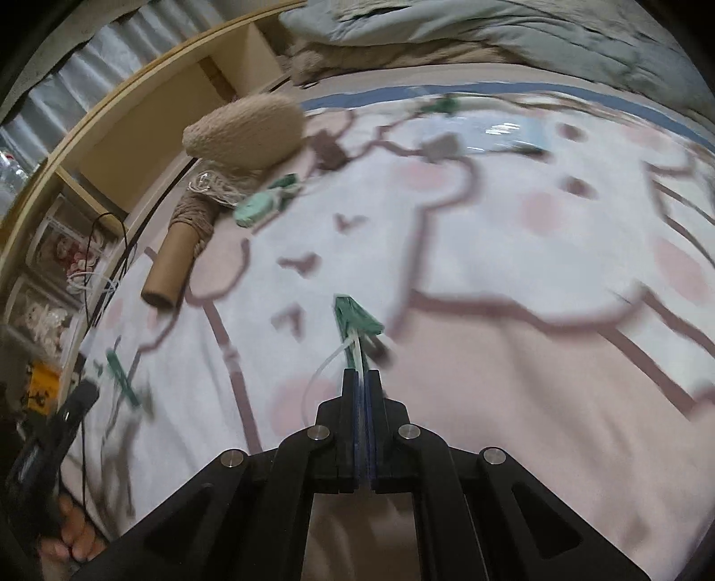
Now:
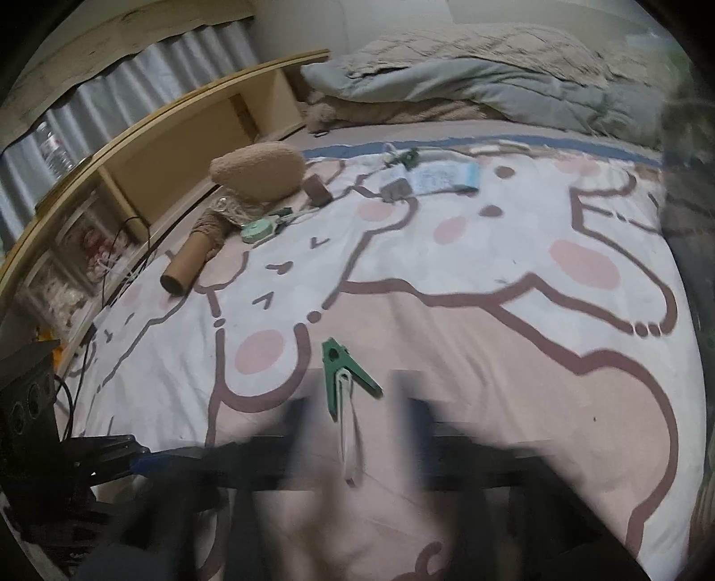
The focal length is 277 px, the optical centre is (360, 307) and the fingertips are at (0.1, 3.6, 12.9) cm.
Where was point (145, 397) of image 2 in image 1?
[159, 463]
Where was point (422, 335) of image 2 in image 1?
[563, 395]
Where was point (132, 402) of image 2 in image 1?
[145, 468]
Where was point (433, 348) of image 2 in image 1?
[577, 415]
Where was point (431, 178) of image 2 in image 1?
[486, 133]
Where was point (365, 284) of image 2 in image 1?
[452, 302]
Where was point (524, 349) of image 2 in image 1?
[660, 401]
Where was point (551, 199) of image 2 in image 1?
[631, 177]
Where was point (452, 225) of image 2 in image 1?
[541, 205]
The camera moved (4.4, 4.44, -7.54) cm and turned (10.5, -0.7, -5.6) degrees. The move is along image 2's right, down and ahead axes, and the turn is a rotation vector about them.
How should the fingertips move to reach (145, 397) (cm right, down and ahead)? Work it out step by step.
Same point in image 1: (159, 463)
Lens distortion: too large to triangulate
Depth ~ 20.4 cm
Right of the camera ~ -21.5 cm
Down from the camera ~ 9.0 cm
Offset = (right, down, depth) - fingertips = (-21.5, 9.0, 20.4) - (0.1, 3.6, 12.9) = (-21.6, 5.4, 7.5) cm
Between the fingers? no
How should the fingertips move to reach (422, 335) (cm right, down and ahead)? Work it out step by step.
Same point in image 1: (563, 395)
Lens distortion: too large to triangulate
Depth ~ 16.4 cm
Right of the camera = (x - centre x) * depth / focal length = (422 - 360) * 16.4 / 277 = 3.7 cm
Down from the camera = (y - centre y) * depth / focal length = (335 - 307) * 16.4 / 277 = 1.7 cm
Offset = (right, down, depth) - fingertips = (3.7, 1.7, 16.4) - (0.1, 3.6, 12.9) = (3.6, -1.9, 3.5) cm
Between the fingers? no
